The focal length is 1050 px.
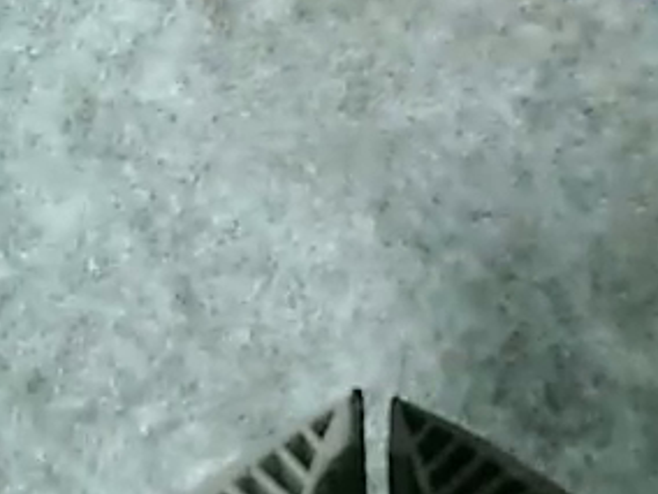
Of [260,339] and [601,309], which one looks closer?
[601,309]

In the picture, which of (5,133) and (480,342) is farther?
(5,133)

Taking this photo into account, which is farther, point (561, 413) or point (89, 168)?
point (89, 168)

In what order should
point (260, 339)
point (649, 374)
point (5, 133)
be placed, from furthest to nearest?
point (5, 133) > point (260, 339) > point (649, 374)

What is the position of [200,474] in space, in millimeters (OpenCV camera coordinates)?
(-17, 31, 149)

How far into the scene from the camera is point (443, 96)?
13.8cm

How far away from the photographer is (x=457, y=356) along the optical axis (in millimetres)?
133

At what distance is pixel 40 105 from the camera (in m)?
0.172

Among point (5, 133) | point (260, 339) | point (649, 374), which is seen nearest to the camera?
point (649, 374)

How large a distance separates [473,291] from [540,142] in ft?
0.068

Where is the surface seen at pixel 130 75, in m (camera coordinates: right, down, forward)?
(-0.030, -0.026, 0.164)

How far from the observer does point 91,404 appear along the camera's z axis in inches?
6.28

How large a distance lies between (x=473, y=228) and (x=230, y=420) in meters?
0.043

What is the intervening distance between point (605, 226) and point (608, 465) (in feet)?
0.094

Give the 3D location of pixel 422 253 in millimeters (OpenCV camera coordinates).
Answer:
(12, 1, 137)

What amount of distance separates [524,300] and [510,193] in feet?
0.045

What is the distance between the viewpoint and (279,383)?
145 mm

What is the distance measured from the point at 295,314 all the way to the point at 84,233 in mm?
39

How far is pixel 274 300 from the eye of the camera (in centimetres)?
14.7

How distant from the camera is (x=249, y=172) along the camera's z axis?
0.498 ft

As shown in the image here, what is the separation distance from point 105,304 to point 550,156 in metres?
0.070

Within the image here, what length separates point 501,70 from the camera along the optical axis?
135 mm

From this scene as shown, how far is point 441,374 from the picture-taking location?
0.439 feet
